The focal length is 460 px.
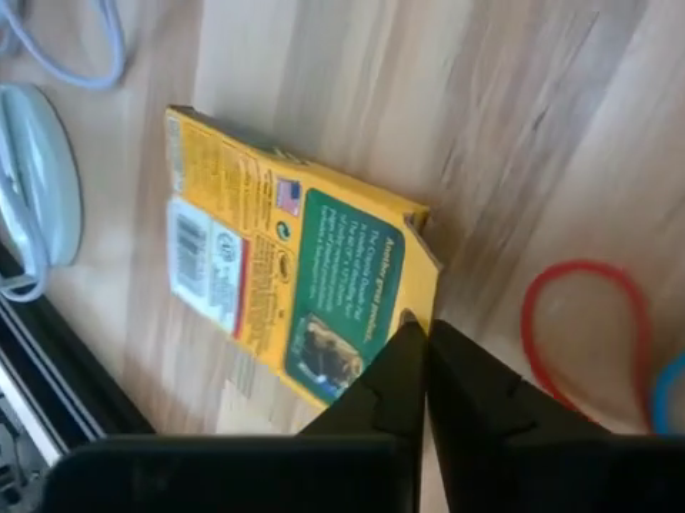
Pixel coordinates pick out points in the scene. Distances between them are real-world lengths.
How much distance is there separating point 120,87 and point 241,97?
84 millimetres

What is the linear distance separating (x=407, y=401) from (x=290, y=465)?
3.4 cm

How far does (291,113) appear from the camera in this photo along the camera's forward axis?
14.2cm

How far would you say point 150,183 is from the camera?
0.679ft

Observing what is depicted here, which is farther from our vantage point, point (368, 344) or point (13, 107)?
point (13, 107)

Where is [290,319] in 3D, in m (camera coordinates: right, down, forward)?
(-0.015, 0.019, 0.142)

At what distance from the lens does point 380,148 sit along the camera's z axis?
0.402ft

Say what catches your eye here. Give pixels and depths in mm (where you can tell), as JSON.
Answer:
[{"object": "yellow-and-green crayon box", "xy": [300, 271], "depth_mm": 135}, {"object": "red rubber band", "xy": [582, 331]}]

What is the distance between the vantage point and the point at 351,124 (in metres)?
0.127

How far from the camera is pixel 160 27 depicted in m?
0.180

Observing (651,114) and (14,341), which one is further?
(14,341)

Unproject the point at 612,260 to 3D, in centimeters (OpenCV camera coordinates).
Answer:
(5.5, 0.1, 8.9)

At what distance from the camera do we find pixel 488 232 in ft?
0.348

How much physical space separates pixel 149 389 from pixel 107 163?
116 millimetres

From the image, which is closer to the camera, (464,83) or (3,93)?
(464,83)

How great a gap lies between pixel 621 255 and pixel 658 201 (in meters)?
0.012

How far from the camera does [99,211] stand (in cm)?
24.8

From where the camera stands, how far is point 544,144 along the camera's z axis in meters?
0.094
